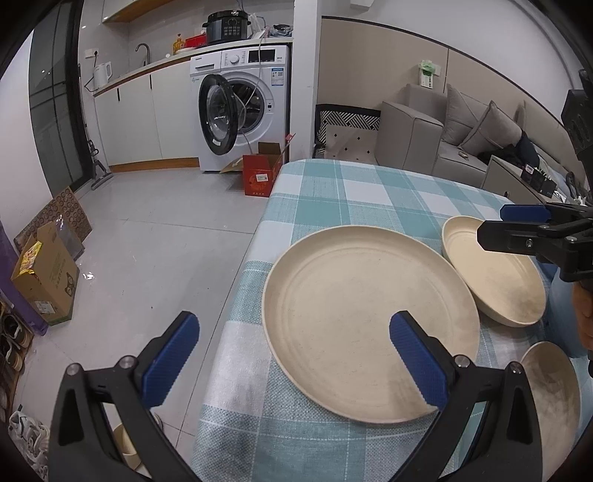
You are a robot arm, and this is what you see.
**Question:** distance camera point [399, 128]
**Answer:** around 108.6 cm

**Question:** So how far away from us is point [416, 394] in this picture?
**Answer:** around 12.6 cm

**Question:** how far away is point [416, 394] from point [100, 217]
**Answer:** around 171.4 cm

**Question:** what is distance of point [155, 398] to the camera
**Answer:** around 5.7 cm

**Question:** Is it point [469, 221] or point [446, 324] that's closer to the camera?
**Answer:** point [446, 324]

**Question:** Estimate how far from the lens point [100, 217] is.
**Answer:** around 108.8 cm

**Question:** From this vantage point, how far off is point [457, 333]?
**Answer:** around 15.7 cm

